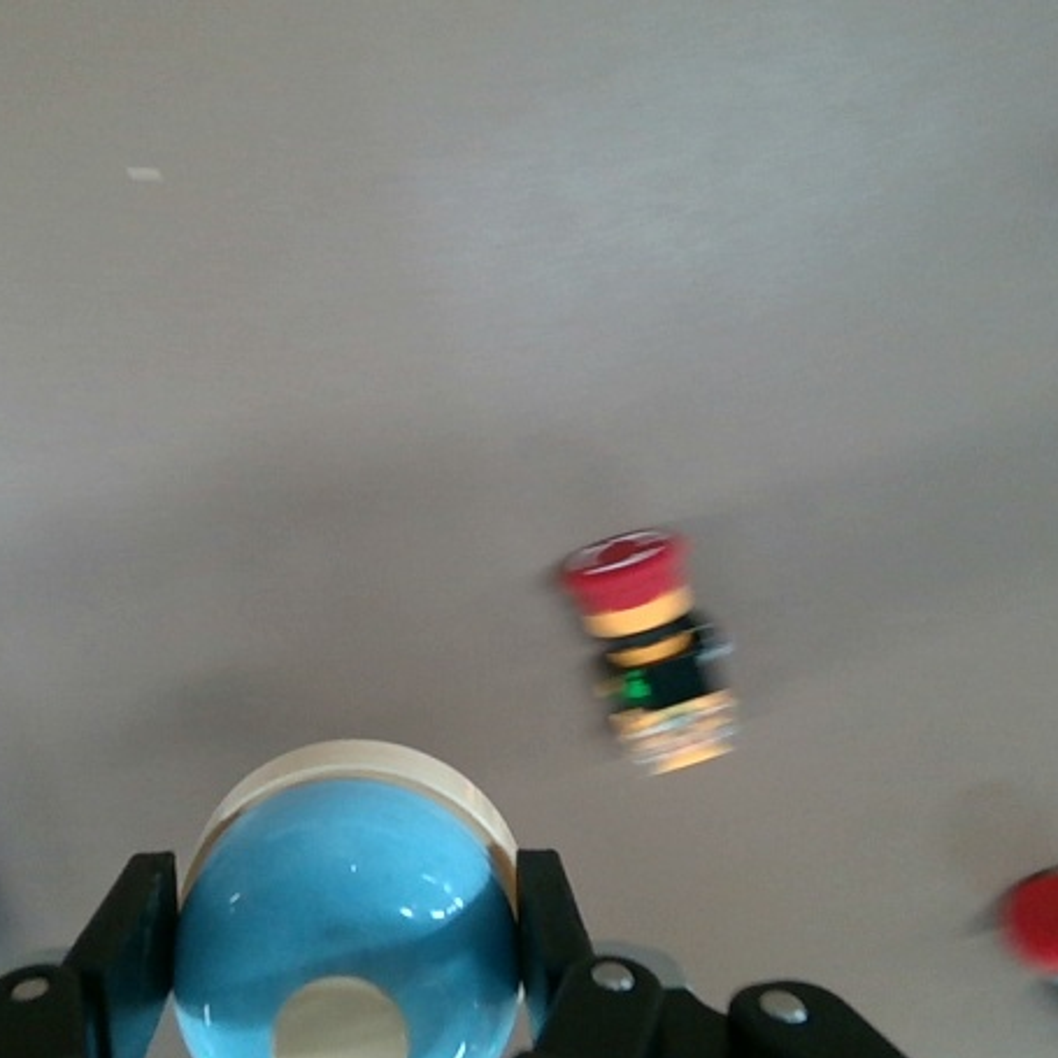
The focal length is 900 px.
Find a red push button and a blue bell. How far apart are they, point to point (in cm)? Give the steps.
Red push button: pixel (647, 649), depth ≈ 29.7 cm
Blue bell: pixel (345, 942), depth ≈ 13.0 cm
Gap across the image ≈ 9.3 cm
Depth gap = 29.7 - 13.0 = 16.7 cm
Distance = sqrt(gap across the image^2 + depth gap^2) = sqrt(9.3^2 + 16.7^2) = 19.1 cm
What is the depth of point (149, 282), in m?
0.31
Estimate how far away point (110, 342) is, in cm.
31.1
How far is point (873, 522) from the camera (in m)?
0.31
